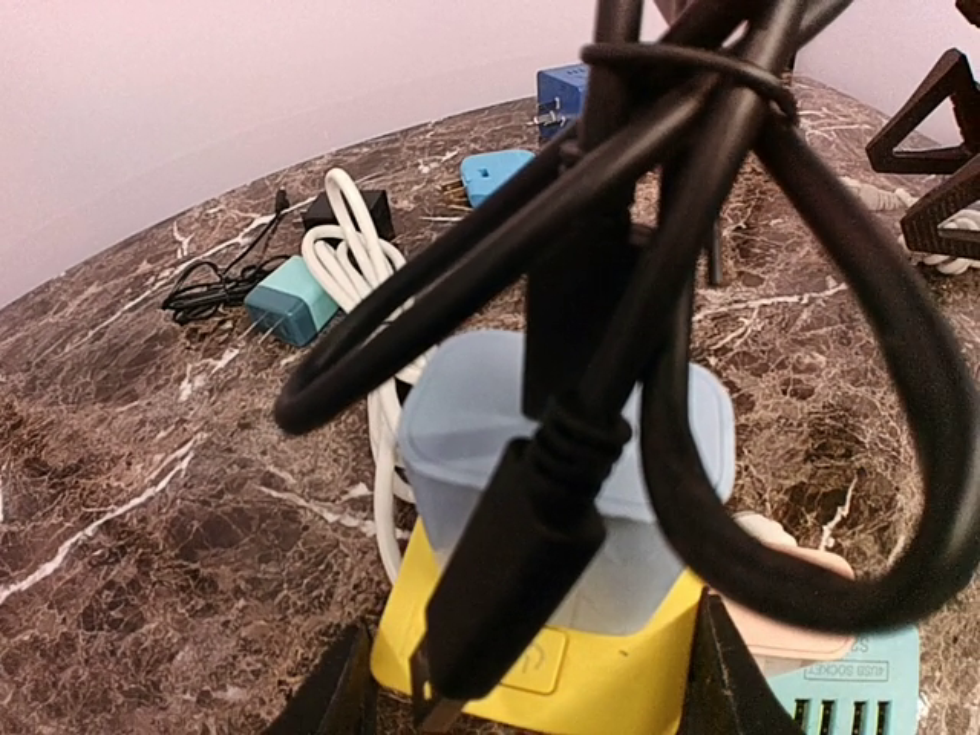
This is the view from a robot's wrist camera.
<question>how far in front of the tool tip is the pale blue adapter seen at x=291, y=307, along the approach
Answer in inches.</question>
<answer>7.4</answer>
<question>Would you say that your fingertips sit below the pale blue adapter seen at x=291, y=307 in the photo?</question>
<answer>yes</answer>
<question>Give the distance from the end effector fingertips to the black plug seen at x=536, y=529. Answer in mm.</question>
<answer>60</answer>
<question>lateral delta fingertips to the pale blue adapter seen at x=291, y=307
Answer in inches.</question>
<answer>3.9 left</answer>
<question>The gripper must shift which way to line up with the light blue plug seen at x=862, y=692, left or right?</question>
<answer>right</answer>
